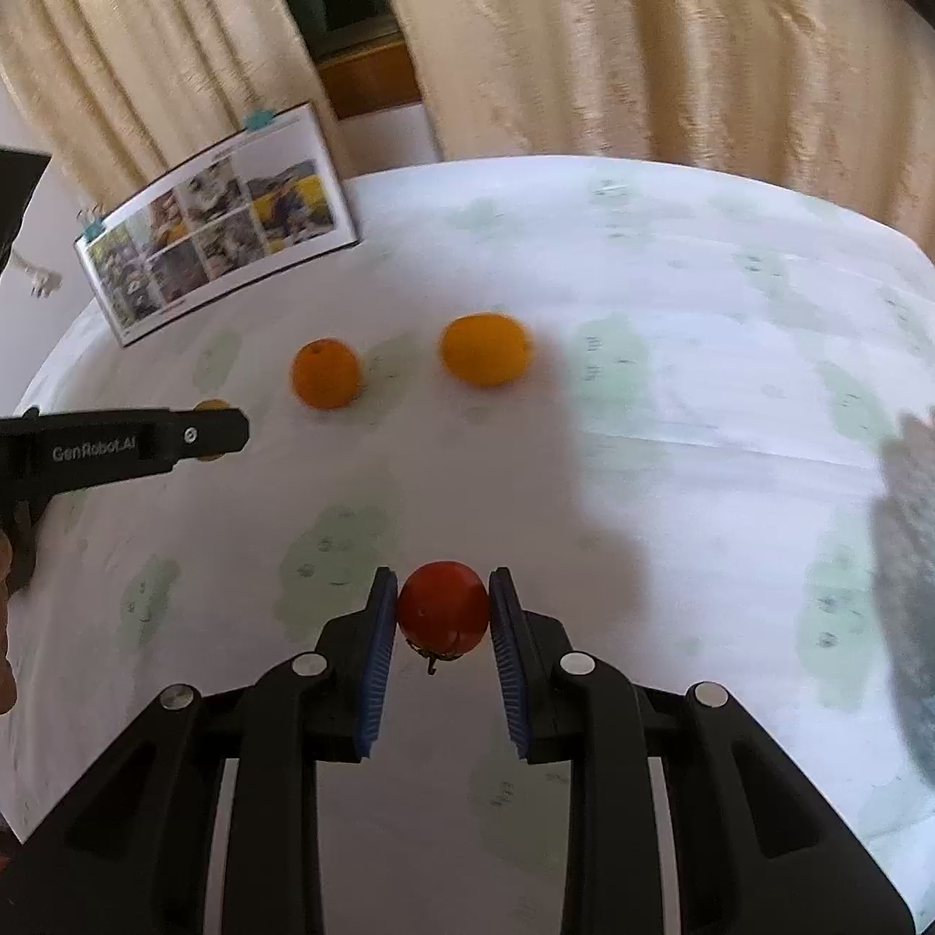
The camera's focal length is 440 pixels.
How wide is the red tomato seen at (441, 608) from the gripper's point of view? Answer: 0.026 m
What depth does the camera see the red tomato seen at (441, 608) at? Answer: 0.113 m
